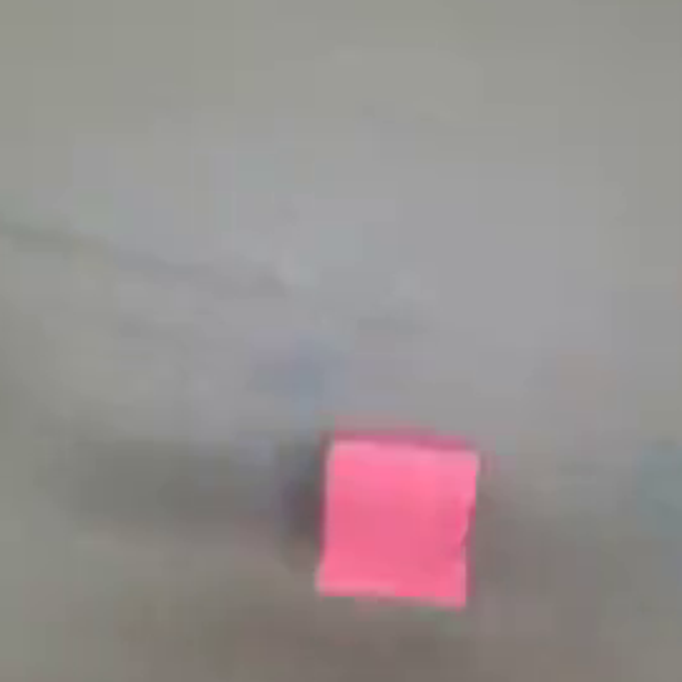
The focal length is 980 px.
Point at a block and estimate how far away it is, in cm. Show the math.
Pixel: (401, 491)
Endpoints: (389, 598), (405, 436)
Apparent size = √((405 - 389)² + (598 - 436)²) = 163 px
True size ≈ 6.6 cm
Depth = focal length × true size / apparent size = 980 × 6.6 / 163 = 39.7 cm
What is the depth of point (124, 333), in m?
0.498
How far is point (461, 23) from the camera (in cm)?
49.1
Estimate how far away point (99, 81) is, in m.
0.487
